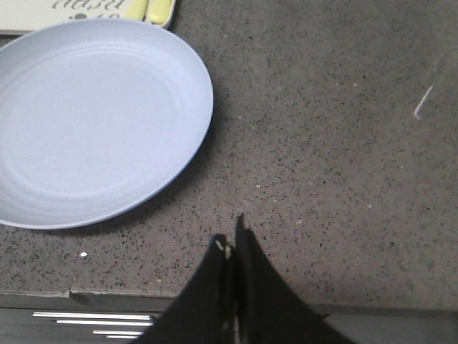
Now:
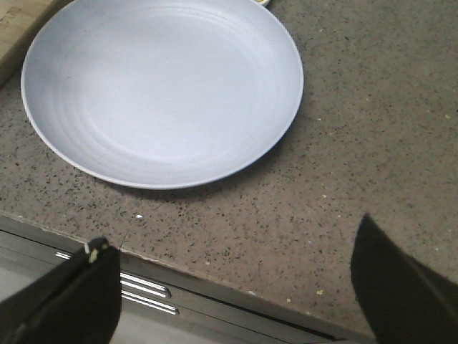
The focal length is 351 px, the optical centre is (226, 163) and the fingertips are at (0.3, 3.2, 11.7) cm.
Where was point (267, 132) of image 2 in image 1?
[190, 142]
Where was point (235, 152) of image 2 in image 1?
[165, 167]
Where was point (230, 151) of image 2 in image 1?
[161, 168]
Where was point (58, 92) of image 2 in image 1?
out of view
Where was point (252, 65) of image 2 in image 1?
[167, 83]
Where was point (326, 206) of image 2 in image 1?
[262, 195]
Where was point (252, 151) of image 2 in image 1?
[180, 162]
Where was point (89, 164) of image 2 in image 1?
[21, 218]
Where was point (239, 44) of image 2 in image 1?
[150, 67]
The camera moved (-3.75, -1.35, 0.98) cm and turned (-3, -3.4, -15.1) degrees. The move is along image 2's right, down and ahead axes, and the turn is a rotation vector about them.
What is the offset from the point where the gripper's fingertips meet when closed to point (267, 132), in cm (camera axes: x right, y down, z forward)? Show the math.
Same point in image 1: (190, 142)
Lens distortion: small
Without the rotation = (190, 142) rotated by (3, 3.4, 15.1) degrees = (220, 118)
Parallax in x = 220 - 267 = -47 px
Pixels from centre = 220 - 226 = -6 px
Depth = (focal length · move right - pixels from centre · move ahead) / parallax = (351 · (-3.75) - (-6) · 0.98) / (-47) = (-1316.25 - (-5.88)) / (-47) = -1310.37 / (-47) = 27.9 cm
Right of the camera = (x - centre x) · depth / focal length = (267 - 226) · 27.9 / 351 = 3.3 cm
Down from the camera = (y - centre y) · depth / focal length = (132 - 163) · 27.9 / 351 = -2.5 cm
Offset = (right, down, depth) - fingertips = (3.3, -2.5, 27.9) - (0.3, 3.2, 11.7) = (3.0, -5.7, 16.2) cm
Between the fingers? no
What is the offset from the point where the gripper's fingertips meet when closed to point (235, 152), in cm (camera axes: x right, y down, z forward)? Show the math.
Same point in image 1: (165, 167)
Lens distortion: small
Without the rotation = (165, 167) rotated by (3, 3.4, 15.1) degrees = (189, 136)
Parallax in x = 189 - 235 = -46 px
Pixels from centre = 189 - 226 = -37 px
Depth = (focal length · move right - pixels from centre · move ahead) / parallax = (351 · (-3.75) - (-37) · 0.98) / (-46) = (-1316.25 - (-36.26)) / (-46) = -1279.99 / (-46) = 27.8 cm
Right of the camera = (x - centre x) · depth / focal length = (235 - 226) · 27.8 / 351 = 0.7 cm
Down from the camera = (y - centre y) · depth / focal length = (152 - 163) · 27.8 / 351 = -0.9 cm
Offset = (right, down, depth) - fingertips = (0.7, -0.9, 27.8) - (0.3, 3.2, 11.7) = (0.4, -4.1, 16.1) cm
Between the fingers? no
